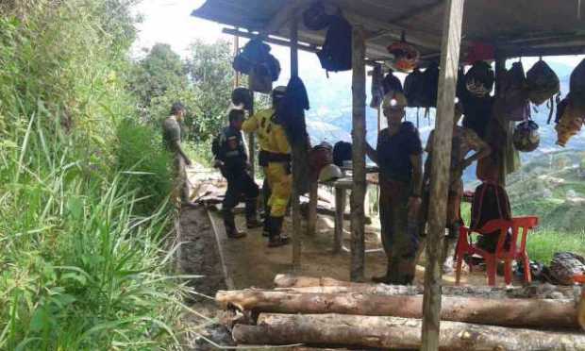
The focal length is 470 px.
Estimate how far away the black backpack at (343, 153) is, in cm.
683.6
